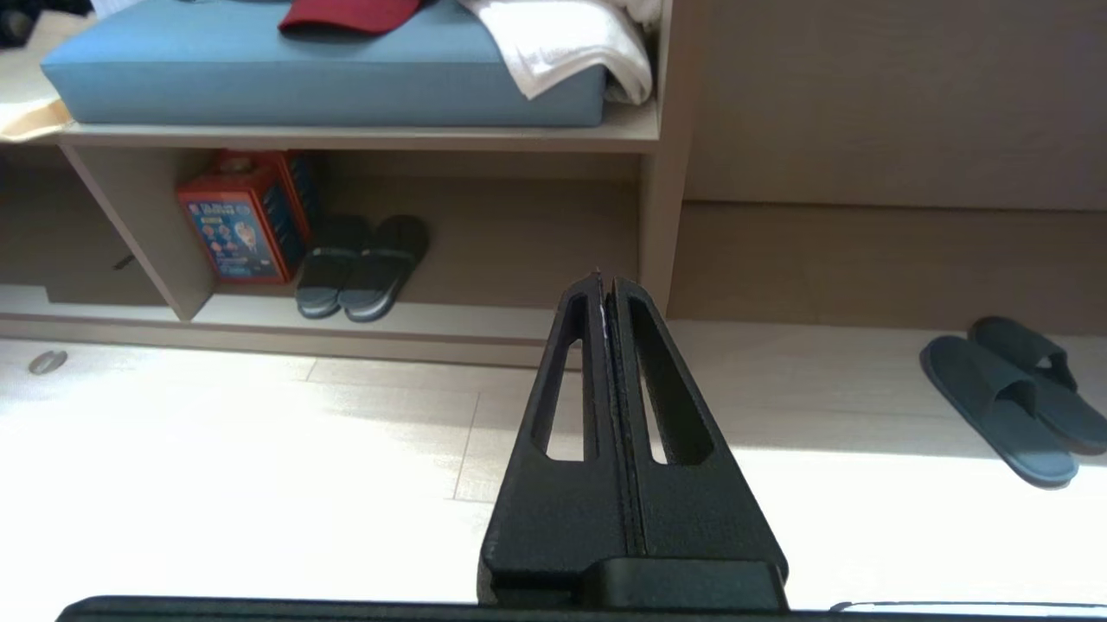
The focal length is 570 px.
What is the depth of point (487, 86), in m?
0.673
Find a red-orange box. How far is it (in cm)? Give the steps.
Pixel: (236, 204)
Edges: (221, 172), (276, 282)
Size in pixels = √((276 - 221)² + (282 - 172)²) = 123 px
Real size ≈ 20.6 cm
Distance = focal length × real size / size in pixels = 570 × 20.6 / 123 = 95.5 cm
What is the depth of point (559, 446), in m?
0.823
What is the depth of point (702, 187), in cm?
128.3
